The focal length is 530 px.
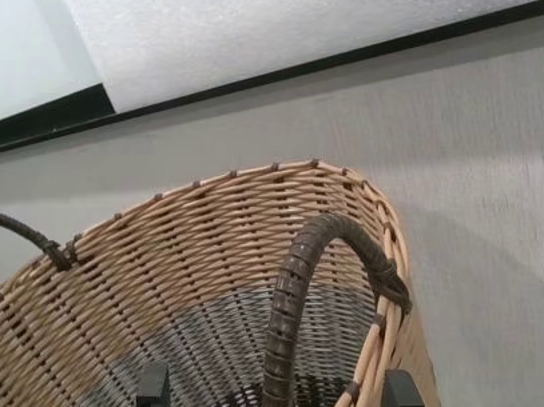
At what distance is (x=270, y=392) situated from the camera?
0.631 ft

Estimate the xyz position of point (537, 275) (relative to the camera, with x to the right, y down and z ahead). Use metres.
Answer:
(0.261, 0.072, 0.528)

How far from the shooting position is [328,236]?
22.4 cm

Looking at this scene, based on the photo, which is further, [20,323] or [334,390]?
[334,390]

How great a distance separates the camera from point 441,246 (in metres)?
0.57

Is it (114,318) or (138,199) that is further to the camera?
(138,199)

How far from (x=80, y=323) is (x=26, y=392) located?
0.08 m

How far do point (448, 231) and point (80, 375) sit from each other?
15.70 inches

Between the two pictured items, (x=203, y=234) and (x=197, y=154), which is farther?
(x=197, y=154)

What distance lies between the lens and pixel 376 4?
0.48 metres

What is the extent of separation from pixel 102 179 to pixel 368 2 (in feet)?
1.86

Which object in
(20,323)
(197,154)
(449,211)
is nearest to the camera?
(20,323)

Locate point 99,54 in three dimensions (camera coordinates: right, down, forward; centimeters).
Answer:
(-23.0, -19.9, 70.5)

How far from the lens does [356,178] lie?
44.3 centimetres

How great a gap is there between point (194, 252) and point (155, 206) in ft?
0.20

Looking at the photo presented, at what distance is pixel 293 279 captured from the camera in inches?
7.96

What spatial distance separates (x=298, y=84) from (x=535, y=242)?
0.28m

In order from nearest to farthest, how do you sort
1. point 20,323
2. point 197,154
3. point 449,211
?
point 20,323
point 449,211
point 197,154

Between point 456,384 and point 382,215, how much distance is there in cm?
39.0

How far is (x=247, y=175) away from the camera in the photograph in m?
0.51

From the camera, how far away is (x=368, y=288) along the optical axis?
47.8 cm

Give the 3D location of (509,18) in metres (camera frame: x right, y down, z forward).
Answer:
(0.179, -0.139, 0.417)

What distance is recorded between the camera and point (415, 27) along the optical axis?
46.5 centimetres
